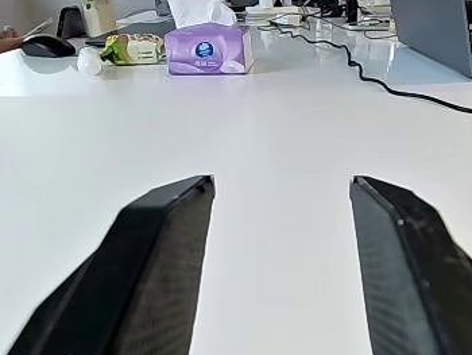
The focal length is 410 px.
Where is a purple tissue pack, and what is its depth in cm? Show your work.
Position in the image: (205, 49)
Edges: (208, 23), (208, 73)
Apparent size = 73 - 23 = 50 px
True size ≈ 7.0 cm
Depth = focal length × true size / apparent size = 410 × 7.0 / 50 = 57.4 cm
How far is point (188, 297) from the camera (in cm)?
7.8
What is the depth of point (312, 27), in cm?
107.9
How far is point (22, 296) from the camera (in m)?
0.21
